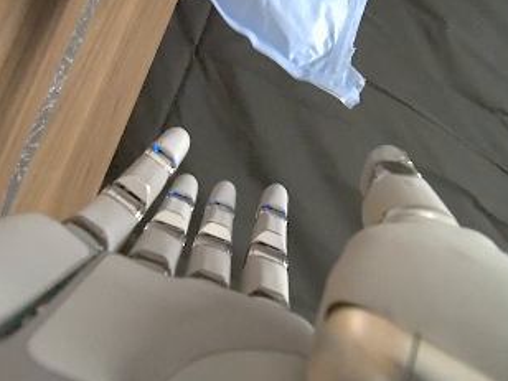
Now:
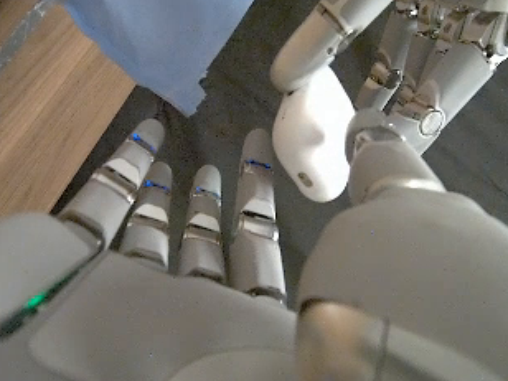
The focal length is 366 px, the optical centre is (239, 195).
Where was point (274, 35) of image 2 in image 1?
out of view
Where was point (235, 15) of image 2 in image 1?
out of view
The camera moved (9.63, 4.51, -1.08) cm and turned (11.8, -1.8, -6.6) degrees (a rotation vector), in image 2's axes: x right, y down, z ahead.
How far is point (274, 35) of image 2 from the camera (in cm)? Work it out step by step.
Match in image 1: out of view, so can't triangulate
Depth by eye ≈ 68.5 cm
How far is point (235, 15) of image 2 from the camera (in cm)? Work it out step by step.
Match in image 1: out of view, so can't triangulate
Depth by eye ≈ 24.3 cm
